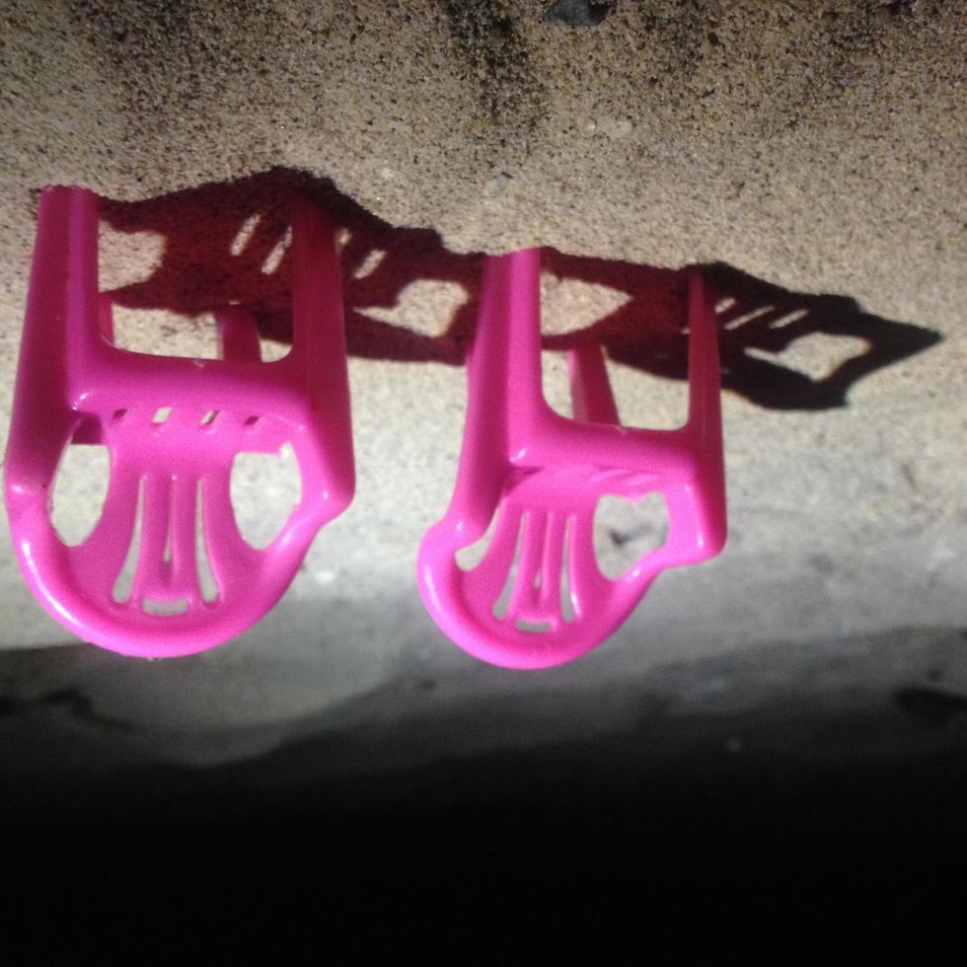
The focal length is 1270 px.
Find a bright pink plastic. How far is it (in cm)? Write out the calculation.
Position in the image: (172, 447)
Endpoints: (93, 194), (152, 656)
Size in pixels = √((152 - 93)² + (656 - 194)²) = 466 px
True size ≈ 6.5 cm
Depth = focal length · true size / size in pixels = 1270 · 6.5 / 466 = 17.7 cm
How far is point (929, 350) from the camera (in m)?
0.23
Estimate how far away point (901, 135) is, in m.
0.18
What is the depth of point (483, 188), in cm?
18.5
